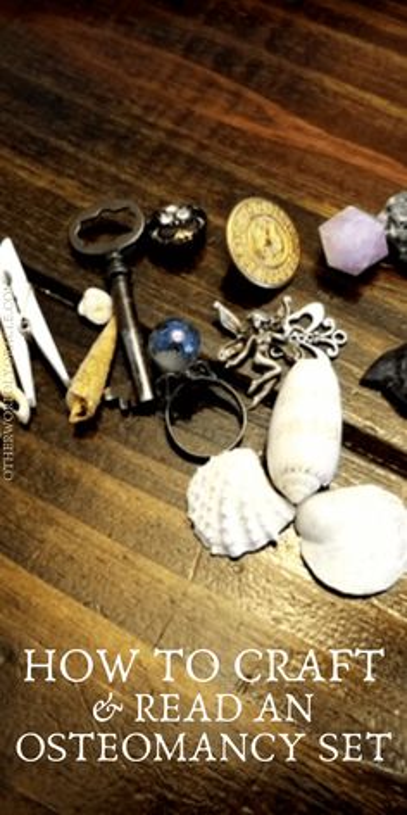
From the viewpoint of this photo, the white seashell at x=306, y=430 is 34 centimeters away.
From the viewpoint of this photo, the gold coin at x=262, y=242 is 37 centimeters away.
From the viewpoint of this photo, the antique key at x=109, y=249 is 37 centimeters away.
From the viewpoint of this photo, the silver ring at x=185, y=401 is 36 centimeters away.
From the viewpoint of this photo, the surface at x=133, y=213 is 38 centimeters away.
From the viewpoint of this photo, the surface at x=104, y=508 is 35 centimeters away.
